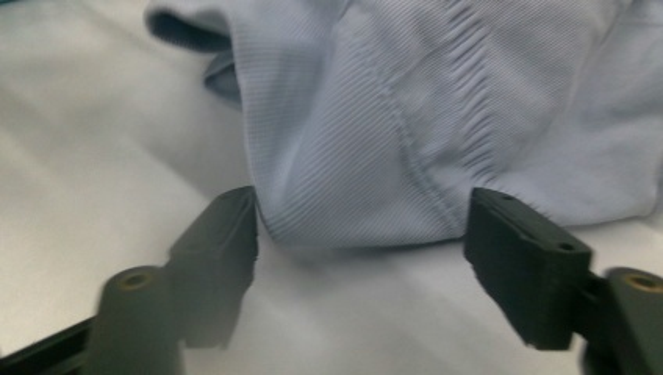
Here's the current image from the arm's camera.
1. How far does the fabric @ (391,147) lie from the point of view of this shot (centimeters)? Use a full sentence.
From where the picture was taken, the fabric @ (391,147) is about 11.6 centimeters away.
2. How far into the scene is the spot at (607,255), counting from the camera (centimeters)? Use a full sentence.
Relative to the camera, the spot at (607,255) sits at a depth of 13.4 centimeters.
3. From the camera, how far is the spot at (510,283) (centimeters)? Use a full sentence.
From the lens, the spot at (510,283) is about 7.6 centimeters away.
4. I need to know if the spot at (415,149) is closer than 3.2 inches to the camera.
no
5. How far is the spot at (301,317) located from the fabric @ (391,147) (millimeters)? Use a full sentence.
Going straight from the spot at (301,317) to the fabric @ (391,147) covers 67 millimeters.
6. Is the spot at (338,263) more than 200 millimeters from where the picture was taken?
no
